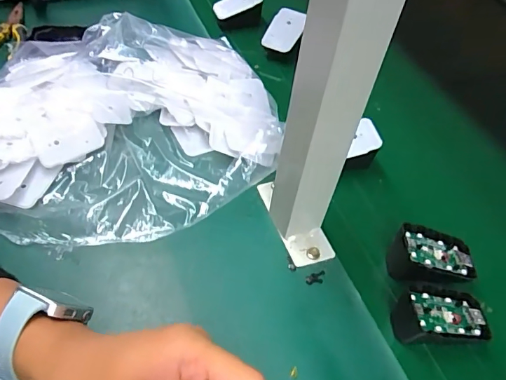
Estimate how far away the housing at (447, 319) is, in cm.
33.9
